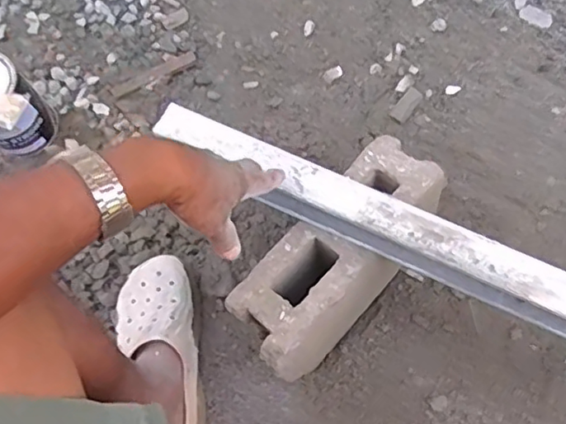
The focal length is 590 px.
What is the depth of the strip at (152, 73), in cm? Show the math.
Opposite edges: (111, 96), (195, 55)
True size: about 15.6 cm
Apparent size = sqrt((195 - 111)^2 + (96 - 55)^2) = 93 px
Depth = focal length * true size / apparent size = 590 * 15.6 / 93 = 99.0 cm
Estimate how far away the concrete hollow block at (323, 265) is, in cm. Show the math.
Opposite edges: (439, 166), (261, 359)
True size: about 33.7 cm
Apparent size = sqrt((439 - 261)^2 + (359 - 166)^2) = 263 px
Depth = focal length * true size / apparent size = 590 * 33.7 / 263 = 75.6 cm
